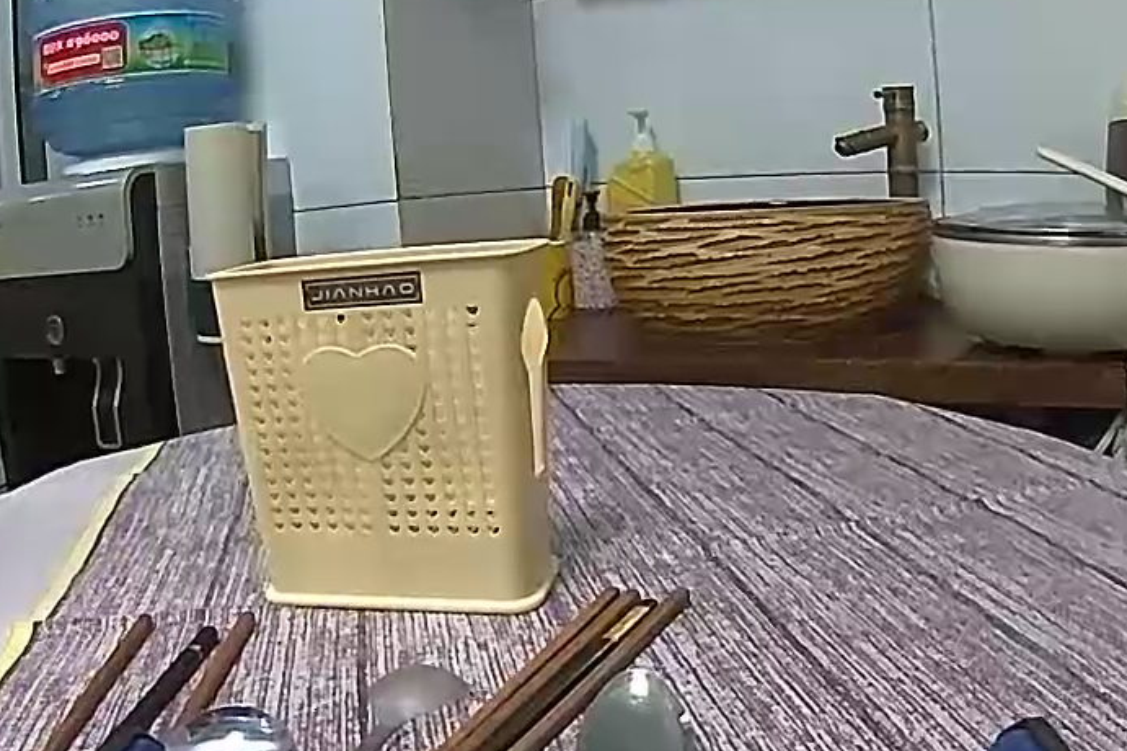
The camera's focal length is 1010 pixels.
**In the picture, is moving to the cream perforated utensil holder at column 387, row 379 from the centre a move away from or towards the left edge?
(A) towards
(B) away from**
(A) towards

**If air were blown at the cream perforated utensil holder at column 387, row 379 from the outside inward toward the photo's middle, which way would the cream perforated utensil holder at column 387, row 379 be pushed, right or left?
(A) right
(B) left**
(A) right

